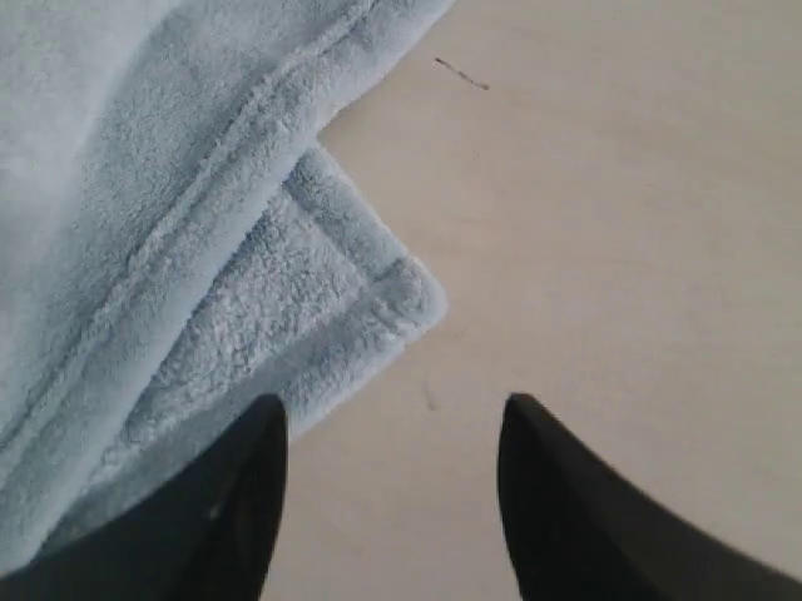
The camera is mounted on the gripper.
Give me the range from the camera to the towel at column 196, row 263. (in centimetres) Say it as you would aloud.

twenty-one centimetres

What's the left-right and up-down distance between where the gripper is pointing and the towel? (in centimetres) Say it as you would aloud.

left by seven centimetres and up by zero centimetres

